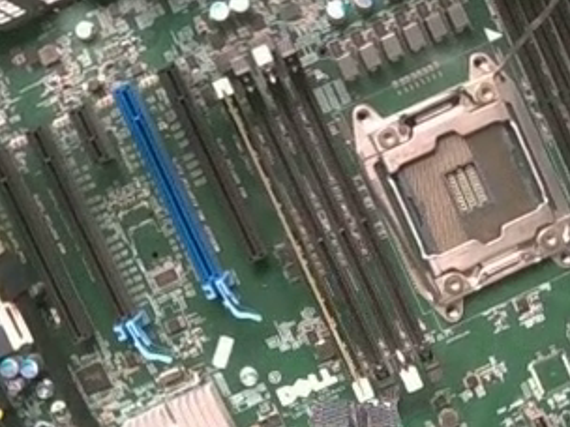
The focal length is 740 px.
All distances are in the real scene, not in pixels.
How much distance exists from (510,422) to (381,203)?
0.115 metres

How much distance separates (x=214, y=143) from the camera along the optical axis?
1.049ft

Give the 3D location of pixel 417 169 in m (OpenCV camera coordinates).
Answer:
(0.058, -0.019, 0.319)

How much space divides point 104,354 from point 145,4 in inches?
6.03

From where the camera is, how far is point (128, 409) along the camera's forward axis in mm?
330

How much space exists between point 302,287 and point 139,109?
10.3cm

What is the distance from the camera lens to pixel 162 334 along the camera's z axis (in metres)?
0.328

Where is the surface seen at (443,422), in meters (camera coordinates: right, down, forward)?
(0.071, 0.093, 0.329)

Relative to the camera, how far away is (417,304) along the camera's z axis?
12.81 inches

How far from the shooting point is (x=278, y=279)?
1.067 ft

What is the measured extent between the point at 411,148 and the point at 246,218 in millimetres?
77

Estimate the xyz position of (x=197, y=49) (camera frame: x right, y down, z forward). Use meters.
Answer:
(-0.037, -0.071, 0.319)

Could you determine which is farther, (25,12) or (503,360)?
(503,360)

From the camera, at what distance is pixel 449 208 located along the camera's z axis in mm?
320

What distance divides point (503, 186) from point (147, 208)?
15.6 centimetres

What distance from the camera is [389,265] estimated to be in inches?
12.55

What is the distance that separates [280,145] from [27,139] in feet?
0.352

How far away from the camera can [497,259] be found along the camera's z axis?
0.320m

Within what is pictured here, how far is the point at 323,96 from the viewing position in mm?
320

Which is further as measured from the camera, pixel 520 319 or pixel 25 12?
pixel 520 319
